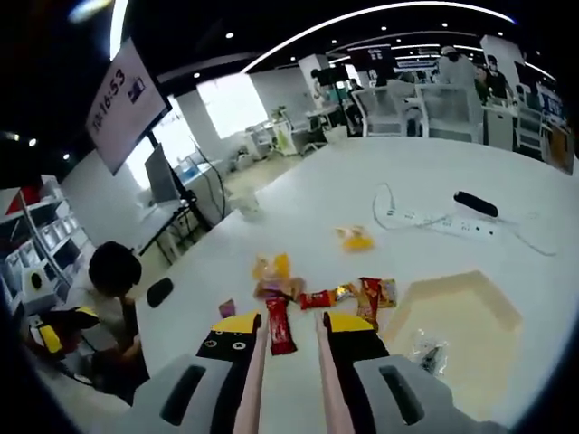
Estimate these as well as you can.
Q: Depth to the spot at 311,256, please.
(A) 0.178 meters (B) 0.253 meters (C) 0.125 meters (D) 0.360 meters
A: (D)
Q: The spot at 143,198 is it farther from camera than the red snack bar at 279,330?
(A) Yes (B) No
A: (A)
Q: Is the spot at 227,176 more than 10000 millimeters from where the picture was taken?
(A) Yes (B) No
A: (B)
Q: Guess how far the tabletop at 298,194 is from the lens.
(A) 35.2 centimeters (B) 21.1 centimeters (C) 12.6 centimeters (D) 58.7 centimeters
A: (D)
